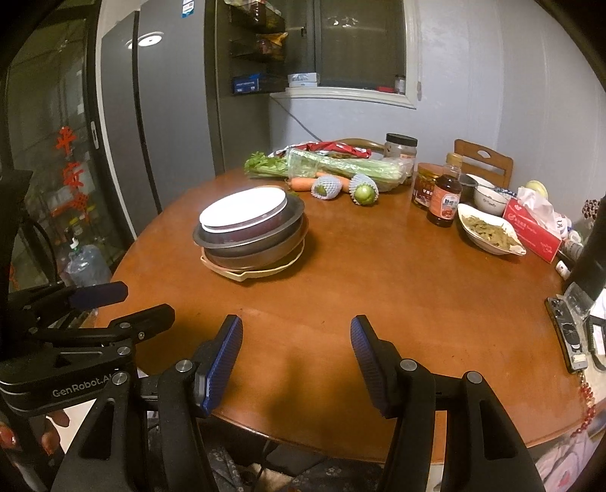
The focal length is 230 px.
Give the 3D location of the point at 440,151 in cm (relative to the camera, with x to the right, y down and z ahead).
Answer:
(90.2, -69.0, 118.0)

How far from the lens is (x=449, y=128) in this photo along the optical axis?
1.068 m

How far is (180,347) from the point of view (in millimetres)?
219

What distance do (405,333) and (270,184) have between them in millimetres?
478

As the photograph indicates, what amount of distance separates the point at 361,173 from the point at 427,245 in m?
0.215

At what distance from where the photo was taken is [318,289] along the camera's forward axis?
0.956 ft

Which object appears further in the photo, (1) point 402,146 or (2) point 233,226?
(1) point 402,146

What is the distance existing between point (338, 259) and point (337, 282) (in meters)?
0.048

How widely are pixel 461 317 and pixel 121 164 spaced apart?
1.729 m

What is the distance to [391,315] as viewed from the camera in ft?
0.840

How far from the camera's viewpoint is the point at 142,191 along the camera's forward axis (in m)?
1.171

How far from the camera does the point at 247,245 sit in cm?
24.3

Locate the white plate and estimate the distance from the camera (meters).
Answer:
(242, 210), 0.259 meters

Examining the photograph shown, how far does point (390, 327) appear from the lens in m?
0.242

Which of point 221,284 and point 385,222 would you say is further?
point 385,222

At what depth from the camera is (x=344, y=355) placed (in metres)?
0.218

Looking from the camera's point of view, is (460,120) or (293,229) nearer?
(293,229)

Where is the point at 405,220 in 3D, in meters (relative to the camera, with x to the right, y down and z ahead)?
(0.215, -0.078, 0.435)
